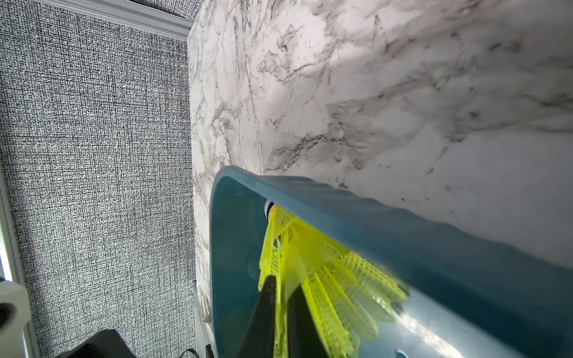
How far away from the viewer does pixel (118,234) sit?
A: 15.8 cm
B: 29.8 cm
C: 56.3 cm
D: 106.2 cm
C
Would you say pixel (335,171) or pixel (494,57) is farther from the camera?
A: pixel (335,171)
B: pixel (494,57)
A
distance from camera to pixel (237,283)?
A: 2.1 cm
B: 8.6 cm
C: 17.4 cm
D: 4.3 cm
C
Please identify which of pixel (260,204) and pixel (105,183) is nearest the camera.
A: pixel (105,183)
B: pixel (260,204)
B
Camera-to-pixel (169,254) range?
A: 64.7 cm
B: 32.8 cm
A
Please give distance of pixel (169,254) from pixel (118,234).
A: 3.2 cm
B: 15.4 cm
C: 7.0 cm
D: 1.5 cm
B
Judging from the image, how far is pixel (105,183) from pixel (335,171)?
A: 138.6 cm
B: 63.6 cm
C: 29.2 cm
B
